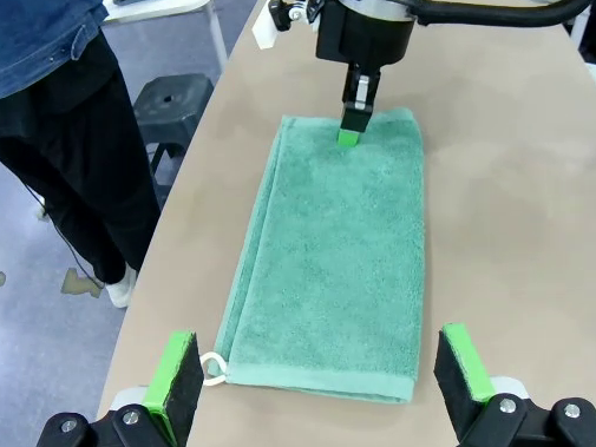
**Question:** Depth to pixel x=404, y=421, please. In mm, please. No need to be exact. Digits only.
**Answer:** 319

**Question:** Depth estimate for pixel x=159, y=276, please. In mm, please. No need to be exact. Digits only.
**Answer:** 431

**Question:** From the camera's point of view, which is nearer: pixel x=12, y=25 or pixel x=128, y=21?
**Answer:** pixel x=12, y=25

